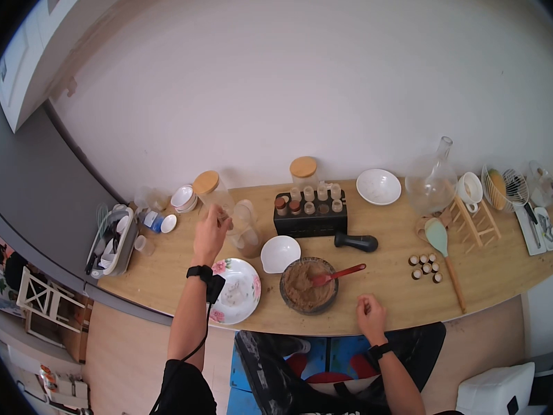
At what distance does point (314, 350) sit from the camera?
2.871ft

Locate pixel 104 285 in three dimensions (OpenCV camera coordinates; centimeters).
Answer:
(-82.3, 36.4, 70.9)

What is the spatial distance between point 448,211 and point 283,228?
556 millimetres

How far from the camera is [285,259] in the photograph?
1.848ft

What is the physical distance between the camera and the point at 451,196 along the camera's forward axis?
542 mm

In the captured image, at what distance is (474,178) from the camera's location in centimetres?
46.0

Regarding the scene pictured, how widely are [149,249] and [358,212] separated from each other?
2.779ft

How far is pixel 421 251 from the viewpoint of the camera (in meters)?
0.51

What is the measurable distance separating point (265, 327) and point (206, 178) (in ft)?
1.62

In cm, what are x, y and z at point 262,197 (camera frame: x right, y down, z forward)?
(-5.0, -3.4, 77.0)

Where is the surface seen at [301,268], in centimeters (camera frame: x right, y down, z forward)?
(5.9, 14.9, 49.9)

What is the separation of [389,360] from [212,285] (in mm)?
425

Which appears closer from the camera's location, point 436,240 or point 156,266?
point 436,240

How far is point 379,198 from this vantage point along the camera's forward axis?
0.63 metres

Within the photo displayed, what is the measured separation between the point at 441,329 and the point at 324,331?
1.282ft

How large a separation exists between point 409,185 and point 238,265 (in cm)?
57.1

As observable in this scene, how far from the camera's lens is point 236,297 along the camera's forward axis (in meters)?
0.57

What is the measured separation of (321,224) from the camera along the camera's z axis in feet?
1.98

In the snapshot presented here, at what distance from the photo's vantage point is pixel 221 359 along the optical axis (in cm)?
101.5
